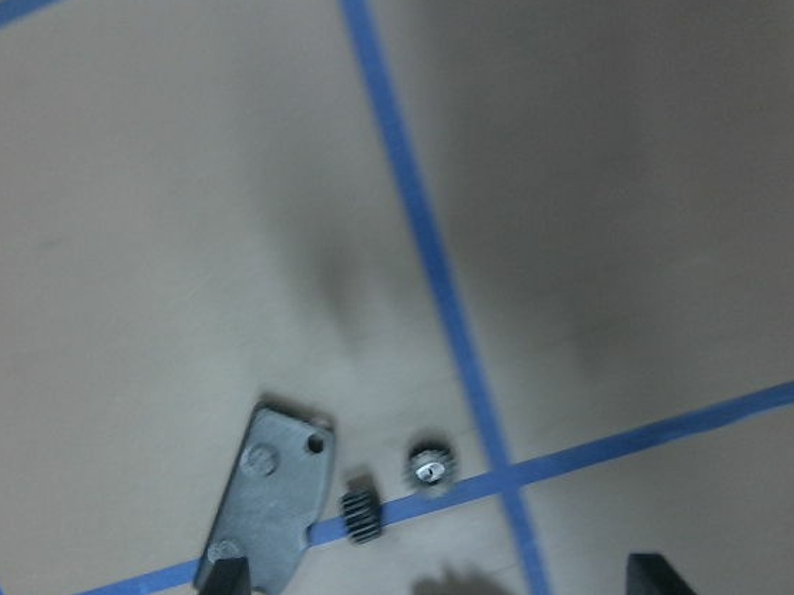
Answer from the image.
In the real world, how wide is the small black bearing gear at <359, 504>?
~1.6cm
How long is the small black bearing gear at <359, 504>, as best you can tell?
~2.3cm
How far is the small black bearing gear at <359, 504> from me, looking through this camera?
~27.7cm
